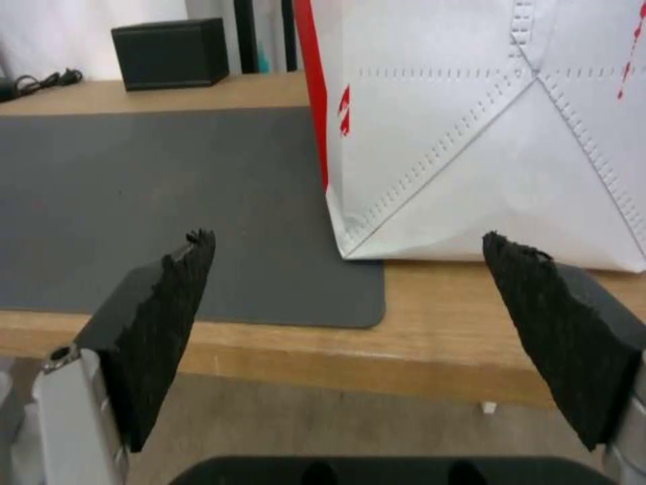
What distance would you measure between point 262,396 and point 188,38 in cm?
88.2

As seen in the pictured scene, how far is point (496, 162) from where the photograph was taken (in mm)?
209

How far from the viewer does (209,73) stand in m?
0.715

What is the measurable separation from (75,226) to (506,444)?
1.165 metres

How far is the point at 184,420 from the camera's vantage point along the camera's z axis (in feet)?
3.740

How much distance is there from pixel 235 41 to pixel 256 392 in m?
0.884

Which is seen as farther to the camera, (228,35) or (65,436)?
(228,35)

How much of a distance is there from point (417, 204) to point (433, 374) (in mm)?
86

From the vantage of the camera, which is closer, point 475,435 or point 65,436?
point 65,436

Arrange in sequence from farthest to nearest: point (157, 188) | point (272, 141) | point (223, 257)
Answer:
point (272, 141) → point (157, 188) → point (223, 257)

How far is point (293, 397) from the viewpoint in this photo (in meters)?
1.152

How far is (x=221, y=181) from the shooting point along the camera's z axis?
1.297 ft

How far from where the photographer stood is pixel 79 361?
0.241ft

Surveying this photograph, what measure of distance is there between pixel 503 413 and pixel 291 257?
107.0cm

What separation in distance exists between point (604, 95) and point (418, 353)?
15.6cm

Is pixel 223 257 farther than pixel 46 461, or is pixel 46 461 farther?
pixel 223 257

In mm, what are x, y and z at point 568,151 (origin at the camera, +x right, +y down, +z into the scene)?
(150, -42, 201)

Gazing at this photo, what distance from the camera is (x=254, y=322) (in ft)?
0.775

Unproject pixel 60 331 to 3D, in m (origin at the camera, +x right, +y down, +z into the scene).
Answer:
(-0.196, 0.050, 0.241)

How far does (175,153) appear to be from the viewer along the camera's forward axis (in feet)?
1.516

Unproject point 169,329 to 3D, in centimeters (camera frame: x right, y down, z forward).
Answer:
(-4.8, 2.0, 10.1)

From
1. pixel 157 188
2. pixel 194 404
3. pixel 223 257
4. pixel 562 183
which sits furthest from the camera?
pixel 194 404

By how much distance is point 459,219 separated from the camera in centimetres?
22.8
